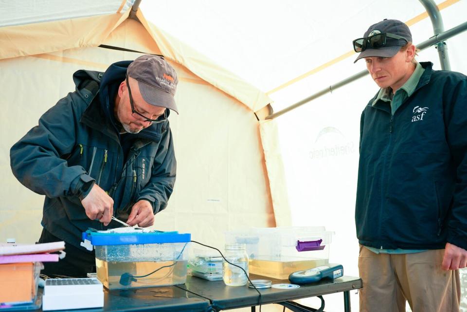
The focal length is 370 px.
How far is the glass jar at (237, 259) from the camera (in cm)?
127.3
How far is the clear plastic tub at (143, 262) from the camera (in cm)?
113.4
